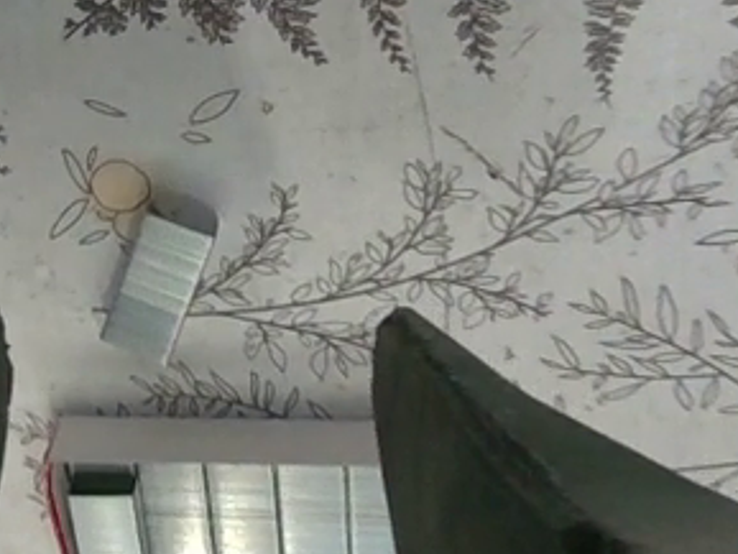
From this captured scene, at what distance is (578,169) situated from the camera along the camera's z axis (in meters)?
0.180

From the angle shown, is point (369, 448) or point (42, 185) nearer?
point (42, 185)

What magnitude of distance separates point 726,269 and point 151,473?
4.11 inches

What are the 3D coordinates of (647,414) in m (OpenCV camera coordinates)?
(0.047, 0.023, 0.202)

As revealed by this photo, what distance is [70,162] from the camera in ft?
0.590

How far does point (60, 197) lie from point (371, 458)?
7.2 cm

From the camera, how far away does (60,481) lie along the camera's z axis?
7.82 inches

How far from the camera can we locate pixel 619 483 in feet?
0.299

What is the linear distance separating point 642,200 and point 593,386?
0.117 ft

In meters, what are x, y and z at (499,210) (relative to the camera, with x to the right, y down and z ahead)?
(0.020, -0.011, 0.183)

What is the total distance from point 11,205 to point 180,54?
41 mm

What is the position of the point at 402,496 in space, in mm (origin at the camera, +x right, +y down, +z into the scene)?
(3, 26, 135)

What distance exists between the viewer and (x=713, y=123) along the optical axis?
0.576 feet

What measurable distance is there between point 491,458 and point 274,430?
0.111 meters

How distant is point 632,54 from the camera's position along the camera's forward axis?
0.170 meters

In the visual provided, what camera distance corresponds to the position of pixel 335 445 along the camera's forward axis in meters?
0.203

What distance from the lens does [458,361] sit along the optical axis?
0.122m

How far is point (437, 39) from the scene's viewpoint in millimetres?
169

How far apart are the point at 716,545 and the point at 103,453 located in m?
0.140
